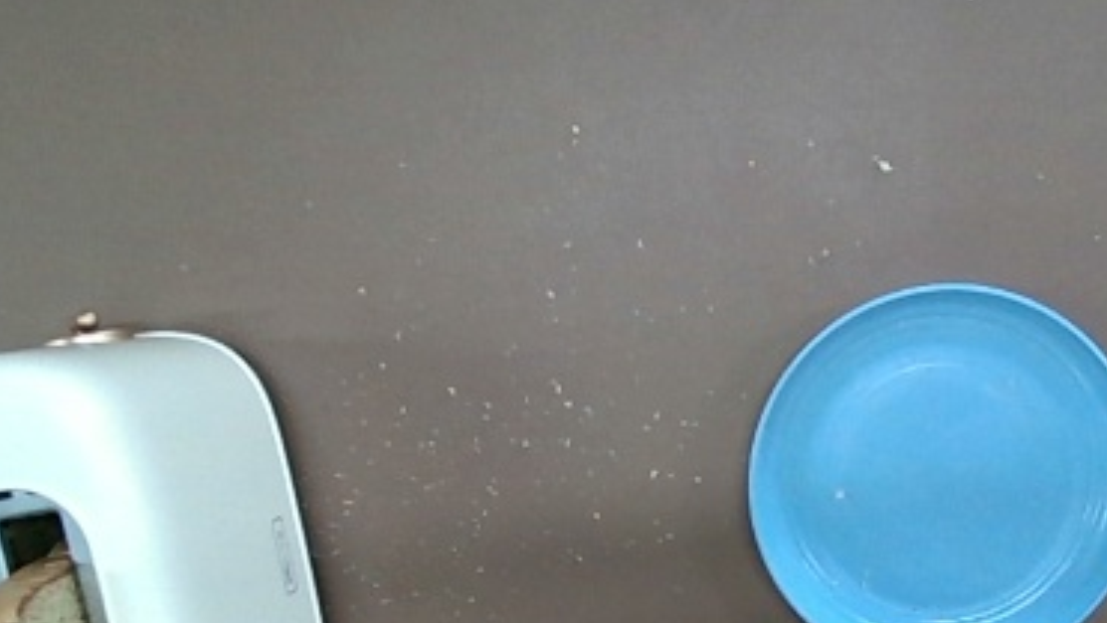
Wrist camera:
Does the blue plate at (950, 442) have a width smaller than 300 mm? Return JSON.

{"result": true}

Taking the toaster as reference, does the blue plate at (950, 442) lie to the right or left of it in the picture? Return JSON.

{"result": "right"}

